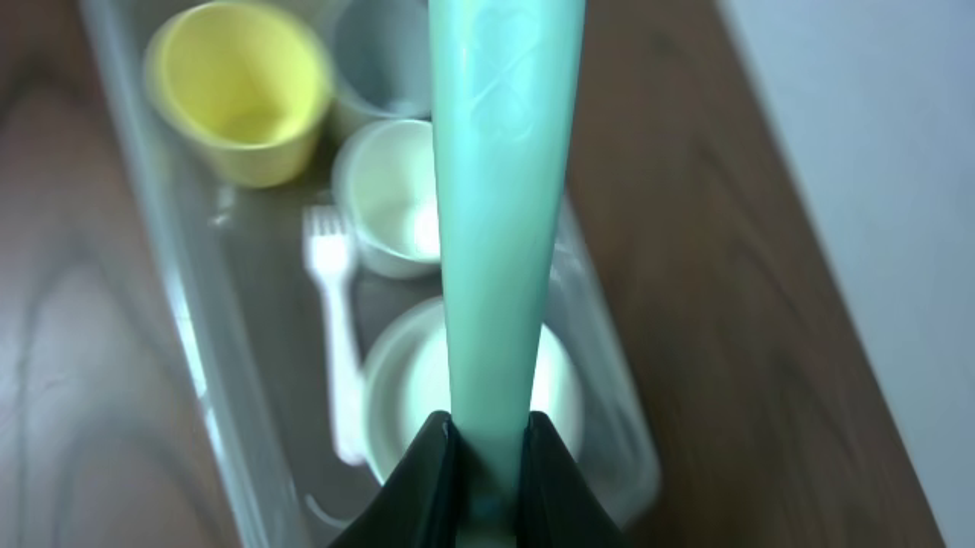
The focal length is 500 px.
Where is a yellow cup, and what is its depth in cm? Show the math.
Location: (238, 67)
Edges: (188, 139), (307, 27)
Size in pixels = sqrt((307 - 188)**2 + (139 - 27)**2) = 163 px
Real size ~ 7.9 cm
Depth = focal length * real size / size in pixels = 500 * 7.9 / 163 = 24.2 cm
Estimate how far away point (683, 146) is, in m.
0.429
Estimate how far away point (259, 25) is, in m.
0.240
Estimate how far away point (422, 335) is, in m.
0.259
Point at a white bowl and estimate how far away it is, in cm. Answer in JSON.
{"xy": [384, 183], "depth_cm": 27.1}
